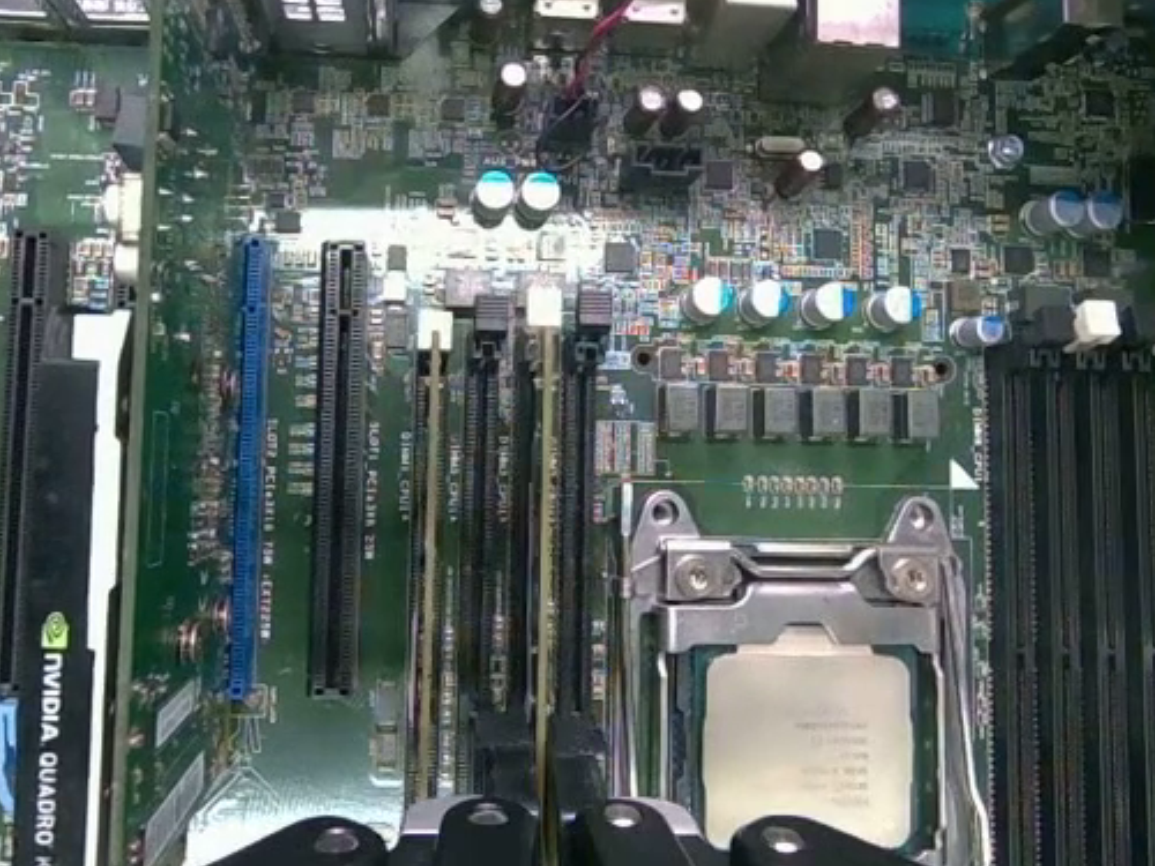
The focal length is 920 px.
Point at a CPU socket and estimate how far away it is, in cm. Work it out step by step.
Position in the image: (805, 703)
Edge pixels: (618, 680), (974, 690)
Apparent size = √((974 − 618)² + (690 − 680)²) = 356 px
Real size ≈ 7.5 cm
Distance from the camera = focal length × real size / apparent size = 920 × 7.5 / 356 = 19.4 cm
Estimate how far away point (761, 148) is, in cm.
19.8
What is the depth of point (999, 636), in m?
0.194
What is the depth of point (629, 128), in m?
0.195
